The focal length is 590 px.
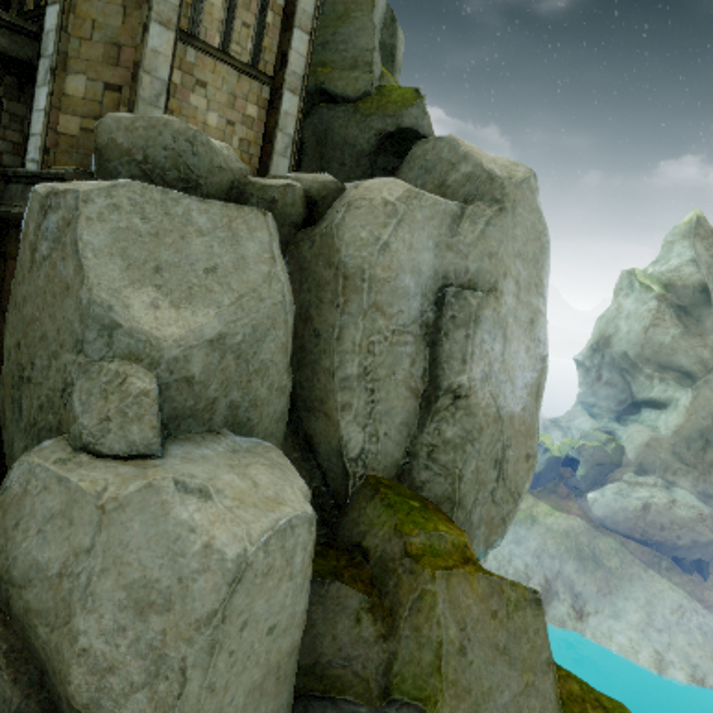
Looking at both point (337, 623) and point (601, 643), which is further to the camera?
point (601, 643)

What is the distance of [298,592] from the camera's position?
9.47 m

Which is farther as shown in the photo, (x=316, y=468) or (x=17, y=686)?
(x=316, y=468)

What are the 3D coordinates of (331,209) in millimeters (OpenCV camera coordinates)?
(-605, -3518, 13786)

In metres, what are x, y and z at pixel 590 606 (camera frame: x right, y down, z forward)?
(16.62, 17.69, 44.13)

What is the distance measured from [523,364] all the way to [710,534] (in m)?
38.6

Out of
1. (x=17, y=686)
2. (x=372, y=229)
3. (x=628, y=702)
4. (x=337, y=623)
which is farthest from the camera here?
(x=628, y=702)

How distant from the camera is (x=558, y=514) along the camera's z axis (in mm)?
49251

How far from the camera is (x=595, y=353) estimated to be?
199ft

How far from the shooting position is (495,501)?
15.6 meters

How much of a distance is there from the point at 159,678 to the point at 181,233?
23.1 feet

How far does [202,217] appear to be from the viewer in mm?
10887

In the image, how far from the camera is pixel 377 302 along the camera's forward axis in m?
12.5

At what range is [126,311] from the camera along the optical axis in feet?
31.1

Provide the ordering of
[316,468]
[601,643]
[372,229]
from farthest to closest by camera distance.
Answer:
[601,643], [316,468], [372,229]

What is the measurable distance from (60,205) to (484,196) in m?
10.3

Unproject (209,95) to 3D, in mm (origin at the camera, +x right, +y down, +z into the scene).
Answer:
(-3674, -6553, 14221)

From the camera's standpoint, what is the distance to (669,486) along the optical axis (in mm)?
49226

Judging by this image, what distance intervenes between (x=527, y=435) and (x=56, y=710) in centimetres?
1244

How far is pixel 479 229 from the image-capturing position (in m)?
14.8

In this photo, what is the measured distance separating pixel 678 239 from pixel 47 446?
2460 inches

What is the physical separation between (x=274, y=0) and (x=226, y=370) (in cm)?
1080
